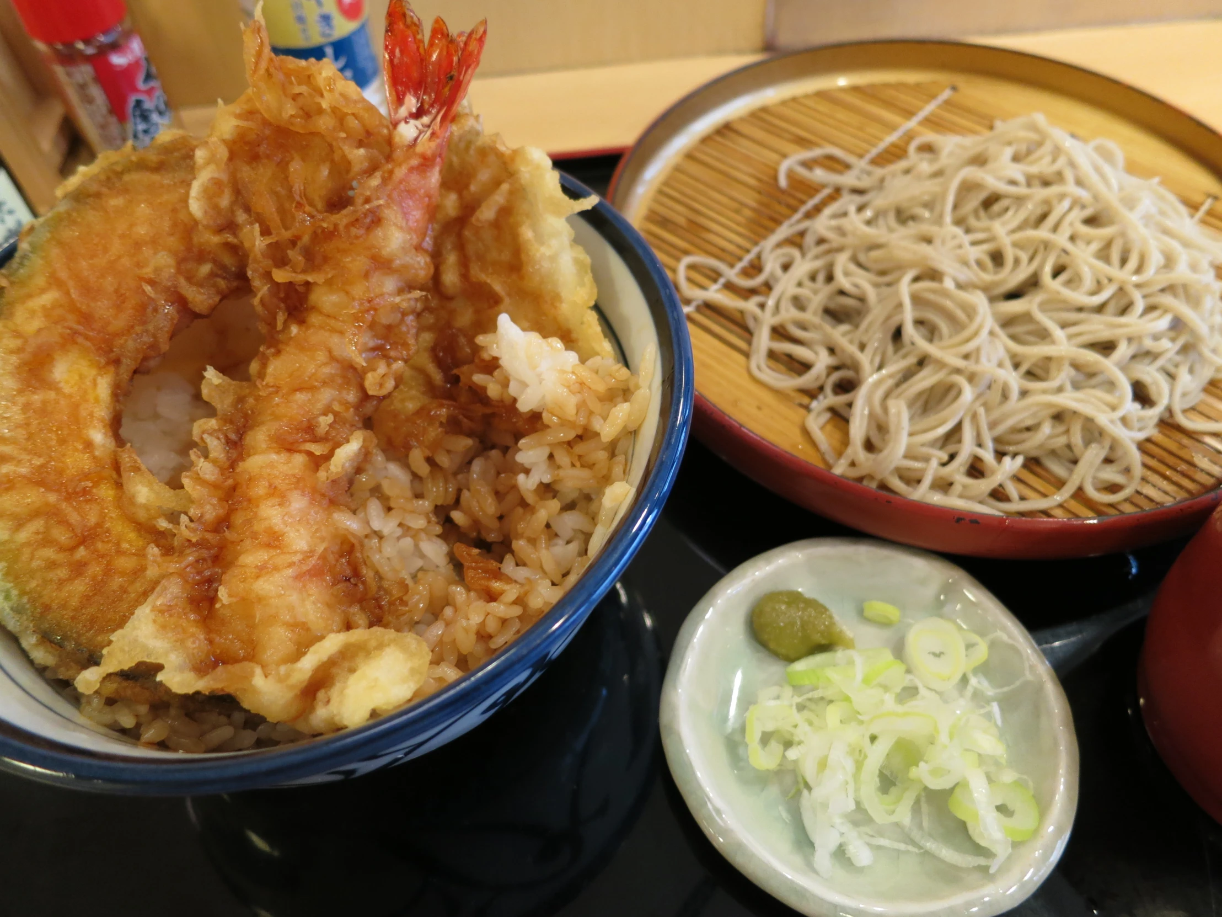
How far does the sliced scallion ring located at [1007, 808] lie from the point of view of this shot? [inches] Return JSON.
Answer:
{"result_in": 7.5}
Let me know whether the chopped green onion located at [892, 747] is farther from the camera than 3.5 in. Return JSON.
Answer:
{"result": true}
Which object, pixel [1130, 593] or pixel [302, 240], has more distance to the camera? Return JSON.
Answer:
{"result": "pixel [1130, 593]"}
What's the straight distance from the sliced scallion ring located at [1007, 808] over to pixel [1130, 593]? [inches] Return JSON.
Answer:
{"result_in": 2.9}
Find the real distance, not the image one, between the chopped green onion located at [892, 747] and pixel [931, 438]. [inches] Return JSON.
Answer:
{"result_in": 3.7}
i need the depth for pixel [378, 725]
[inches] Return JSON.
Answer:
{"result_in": 5.7}
